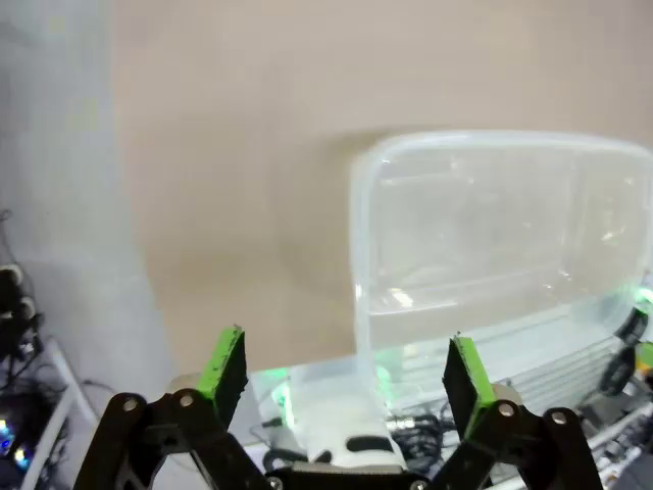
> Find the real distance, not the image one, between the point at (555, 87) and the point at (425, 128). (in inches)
6.9
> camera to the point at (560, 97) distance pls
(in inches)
13.0
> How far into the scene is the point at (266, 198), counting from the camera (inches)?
12.5
